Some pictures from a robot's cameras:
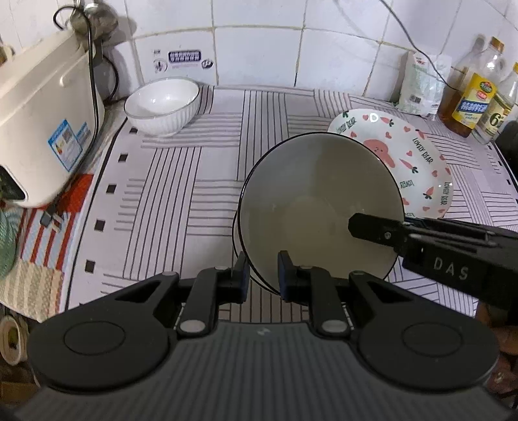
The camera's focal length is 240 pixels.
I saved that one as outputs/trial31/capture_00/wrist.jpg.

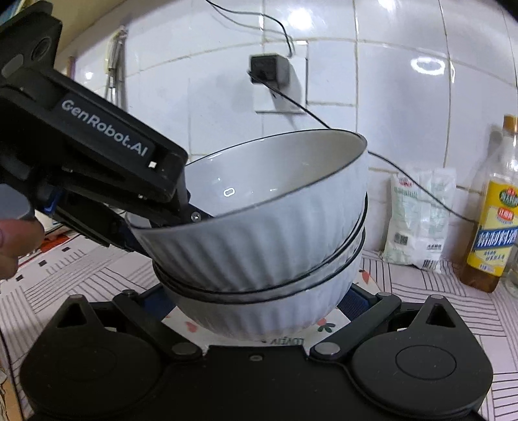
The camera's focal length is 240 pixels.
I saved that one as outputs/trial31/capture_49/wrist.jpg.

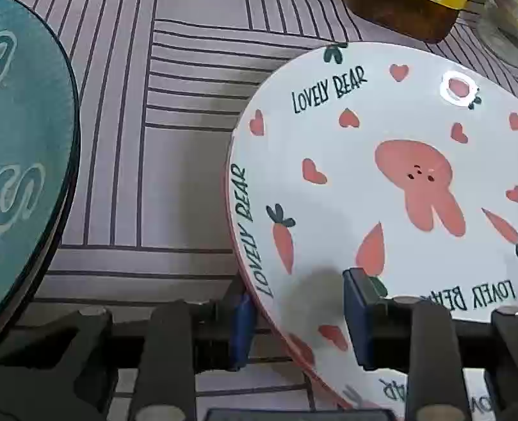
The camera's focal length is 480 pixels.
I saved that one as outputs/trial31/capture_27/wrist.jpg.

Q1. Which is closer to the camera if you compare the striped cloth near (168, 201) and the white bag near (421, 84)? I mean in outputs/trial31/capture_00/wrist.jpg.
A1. the striped cloth

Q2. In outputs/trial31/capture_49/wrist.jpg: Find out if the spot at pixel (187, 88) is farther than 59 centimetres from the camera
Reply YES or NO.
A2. NO

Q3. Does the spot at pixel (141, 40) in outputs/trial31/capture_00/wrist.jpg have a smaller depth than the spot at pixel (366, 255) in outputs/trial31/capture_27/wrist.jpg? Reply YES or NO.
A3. NO

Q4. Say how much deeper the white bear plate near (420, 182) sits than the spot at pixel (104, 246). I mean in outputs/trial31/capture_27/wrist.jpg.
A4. around 3.6 centimetres

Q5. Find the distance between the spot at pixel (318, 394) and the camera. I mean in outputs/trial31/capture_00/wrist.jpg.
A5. around 3.7 centimetres

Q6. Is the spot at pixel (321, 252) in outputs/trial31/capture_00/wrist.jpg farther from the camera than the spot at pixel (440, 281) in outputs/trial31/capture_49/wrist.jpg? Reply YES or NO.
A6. NO

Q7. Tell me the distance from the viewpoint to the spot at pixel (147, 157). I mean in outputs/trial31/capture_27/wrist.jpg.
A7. around 19.8 centimetres

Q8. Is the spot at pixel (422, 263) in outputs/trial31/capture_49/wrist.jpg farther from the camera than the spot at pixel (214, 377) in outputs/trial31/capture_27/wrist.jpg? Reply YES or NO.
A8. YES

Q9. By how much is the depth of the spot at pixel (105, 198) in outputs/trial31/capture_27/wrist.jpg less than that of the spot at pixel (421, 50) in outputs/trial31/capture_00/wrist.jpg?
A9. 14.7 centimetres

